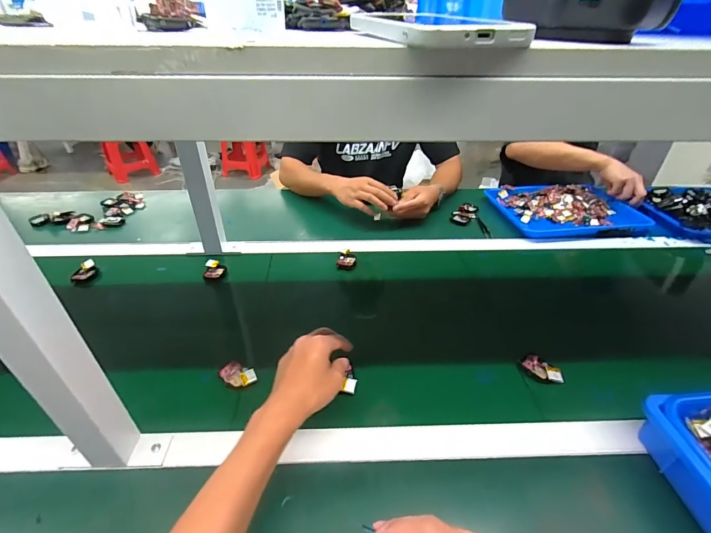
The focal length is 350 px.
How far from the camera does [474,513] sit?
0.39 m

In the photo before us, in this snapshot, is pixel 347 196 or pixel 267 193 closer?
pixel 347 196

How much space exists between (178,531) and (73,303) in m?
0.56

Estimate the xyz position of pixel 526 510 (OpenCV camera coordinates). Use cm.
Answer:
(17.8, 25.4, 38.0)

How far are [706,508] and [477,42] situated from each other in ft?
1.59

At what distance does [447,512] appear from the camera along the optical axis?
0.39 metres

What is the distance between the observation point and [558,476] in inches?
15.98

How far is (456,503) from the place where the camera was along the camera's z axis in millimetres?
396

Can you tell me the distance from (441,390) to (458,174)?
69.6 cm

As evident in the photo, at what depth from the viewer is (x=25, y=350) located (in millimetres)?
287

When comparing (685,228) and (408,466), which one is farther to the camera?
(685,228)

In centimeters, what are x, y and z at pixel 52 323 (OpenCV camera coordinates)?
(-26.1, 4.9, 30.0)

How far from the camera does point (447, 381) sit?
20.84 inches

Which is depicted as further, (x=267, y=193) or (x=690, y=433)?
(x=267, y=193)

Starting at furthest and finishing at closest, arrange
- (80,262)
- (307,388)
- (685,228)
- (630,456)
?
1. (685,228)
2. (80,262)
3. (630,456)
4. (307,388)

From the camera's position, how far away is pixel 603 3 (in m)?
0.23

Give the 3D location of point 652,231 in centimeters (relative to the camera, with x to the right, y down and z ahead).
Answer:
(70.4, -8.4, 85.9)

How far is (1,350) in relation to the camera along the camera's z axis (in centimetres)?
28.4

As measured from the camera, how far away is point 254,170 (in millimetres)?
2758

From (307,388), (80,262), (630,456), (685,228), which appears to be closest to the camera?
(307,388)

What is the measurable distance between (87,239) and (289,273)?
1.648ft

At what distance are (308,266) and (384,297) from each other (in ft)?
2.01

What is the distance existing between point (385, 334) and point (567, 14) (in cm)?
118.6
